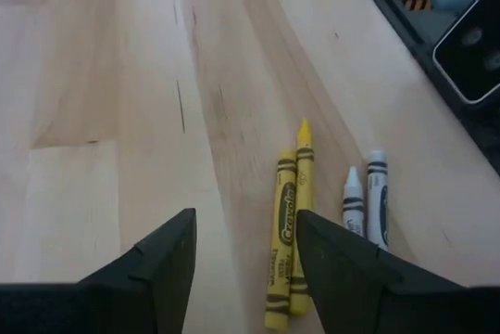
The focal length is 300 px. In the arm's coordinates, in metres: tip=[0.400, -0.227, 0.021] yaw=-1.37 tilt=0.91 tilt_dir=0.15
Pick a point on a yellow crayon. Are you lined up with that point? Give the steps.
Yellow crayon: at (283, 242)
Going straight down, the gripper lands at: (240, 241)
Gap right in the image ≈ 0.017 m
Gap up in the image ≈ -0.002 m
Image right, in the arm's axes = (cos(yaw), sin(yaw)) = (cos(-1.37), sin(-1.37)) = (0.199, -0.980)
Image up, in the arm's axes = (-sin(yaw), cos(yaw)) = (0.980, 0.199)
Move = gap right × image right + gap up × image up = 0.017 × (0.199, -0.980) + (-0.002) × (0.980, 0.199) = (0.001, -0.017) m
New position = tip + move = (0.400, -0.227) + (0.001, -0.017) = (0.401, -0.244) m
Length of the move = √(0.001² + (-0.017)²) = 0.017 m
Lined up (within 0.02 m)? 0.017 < 0.02, so yes
